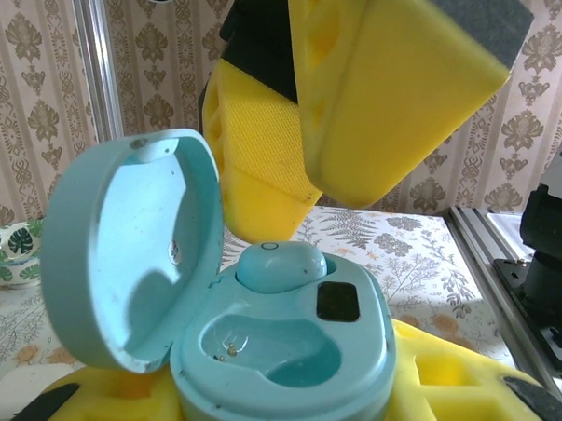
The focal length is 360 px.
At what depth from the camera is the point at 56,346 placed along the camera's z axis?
36.7cm

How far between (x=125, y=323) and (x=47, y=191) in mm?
729

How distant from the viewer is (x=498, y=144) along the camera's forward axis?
657 millimetres

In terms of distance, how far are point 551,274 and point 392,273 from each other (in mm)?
178

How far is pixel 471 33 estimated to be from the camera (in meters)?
0.062

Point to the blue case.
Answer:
[290, 384]

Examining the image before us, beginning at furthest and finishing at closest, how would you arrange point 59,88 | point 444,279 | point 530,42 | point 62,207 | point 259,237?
point 59,88 → point 530,42 → point 444,279 → point 259,237 → point 62,207

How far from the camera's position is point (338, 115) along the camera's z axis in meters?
0.063

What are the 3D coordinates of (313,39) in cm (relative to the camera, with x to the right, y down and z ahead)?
(0.7, -3.5, 7.3)

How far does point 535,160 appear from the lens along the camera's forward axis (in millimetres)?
656

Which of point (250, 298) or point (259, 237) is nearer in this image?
point (250, 298)

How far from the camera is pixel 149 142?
2.44 inches

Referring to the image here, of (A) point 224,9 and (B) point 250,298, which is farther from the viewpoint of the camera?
(A) point 224,9

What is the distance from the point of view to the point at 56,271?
0.046m

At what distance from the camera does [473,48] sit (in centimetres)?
6.2

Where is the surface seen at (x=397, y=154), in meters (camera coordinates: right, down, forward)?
(0.021, -0.010, 0.067)

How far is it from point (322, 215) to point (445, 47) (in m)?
0.612

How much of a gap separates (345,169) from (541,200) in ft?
1.336
